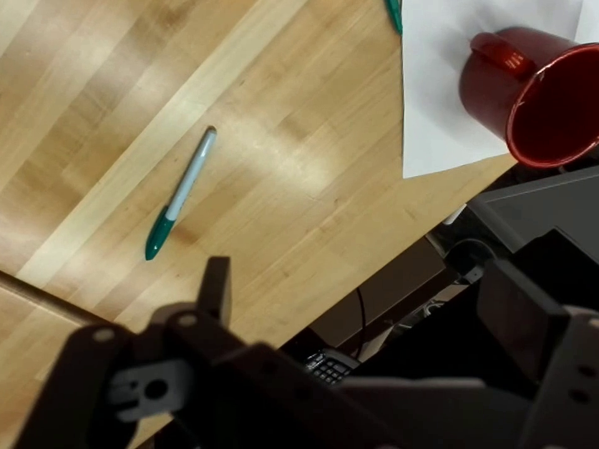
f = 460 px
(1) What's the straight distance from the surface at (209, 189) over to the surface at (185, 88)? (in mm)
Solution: It comes to 92 mm.
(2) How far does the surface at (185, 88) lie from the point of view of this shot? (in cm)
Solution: 34.8 cm or so.
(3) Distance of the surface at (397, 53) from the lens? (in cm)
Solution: I'd estimate 37.1 cm.
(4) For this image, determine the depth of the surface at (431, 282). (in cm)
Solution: 149.2 cm from the camera.
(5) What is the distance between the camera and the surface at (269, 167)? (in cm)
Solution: Maybe 40.2 cm.
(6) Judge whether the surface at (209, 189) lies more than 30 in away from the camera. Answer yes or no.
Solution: no
